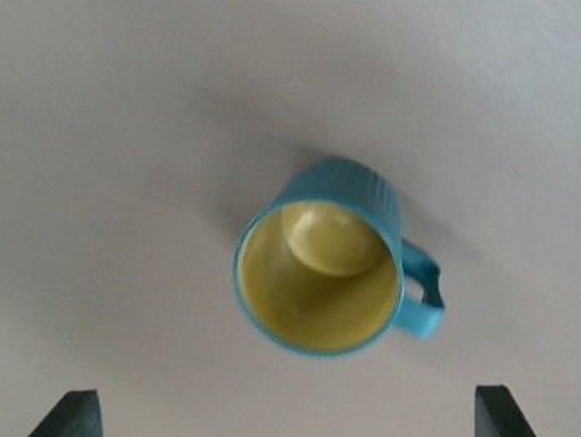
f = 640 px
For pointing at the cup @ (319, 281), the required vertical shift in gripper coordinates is down.
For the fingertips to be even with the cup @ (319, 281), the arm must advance 0.204m.
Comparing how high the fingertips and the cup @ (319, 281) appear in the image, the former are lower.
